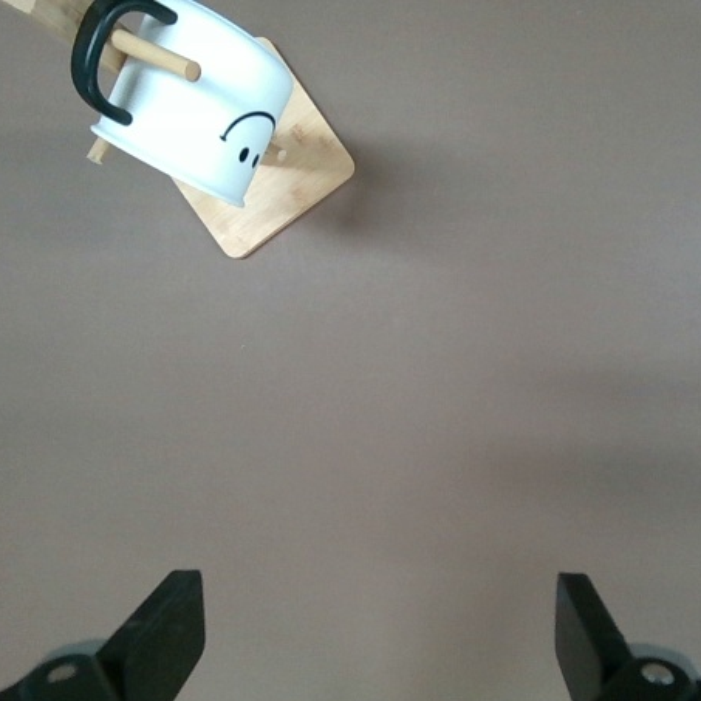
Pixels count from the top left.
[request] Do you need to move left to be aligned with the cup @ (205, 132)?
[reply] yes
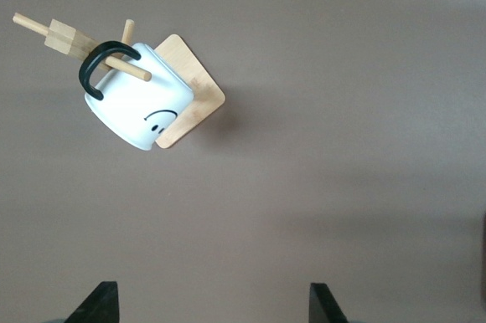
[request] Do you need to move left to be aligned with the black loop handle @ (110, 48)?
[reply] yes
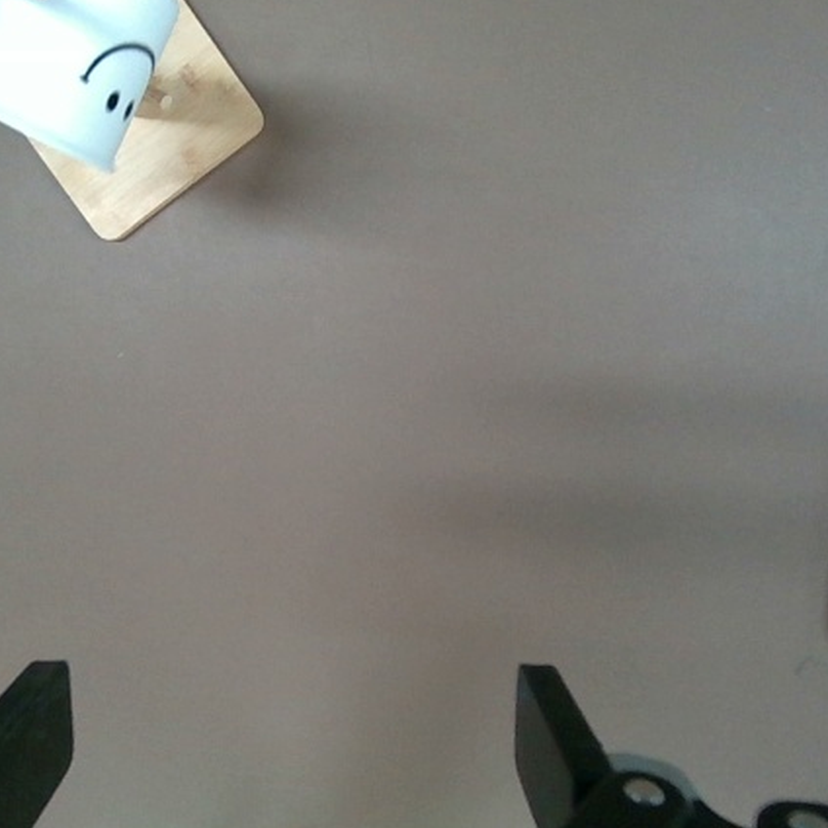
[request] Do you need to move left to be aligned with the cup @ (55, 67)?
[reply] yes
